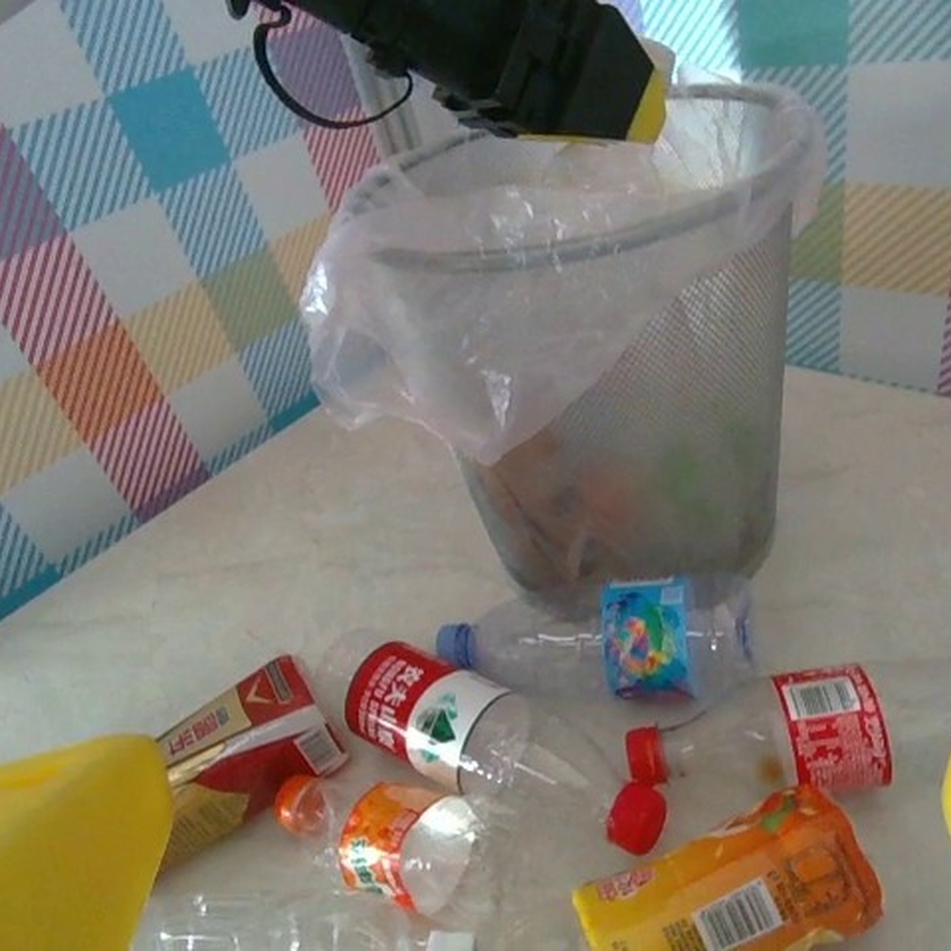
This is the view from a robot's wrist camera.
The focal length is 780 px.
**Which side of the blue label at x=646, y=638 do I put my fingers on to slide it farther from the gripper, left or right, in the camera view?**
left

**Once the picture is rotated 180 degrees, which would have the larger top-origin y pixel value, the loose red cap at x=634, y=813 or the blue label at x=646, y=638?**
the blue label

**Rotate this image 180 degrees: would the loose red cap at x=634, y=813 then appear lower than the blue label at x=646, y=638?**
no

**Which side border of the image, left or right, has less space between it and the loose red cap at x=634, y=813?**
right

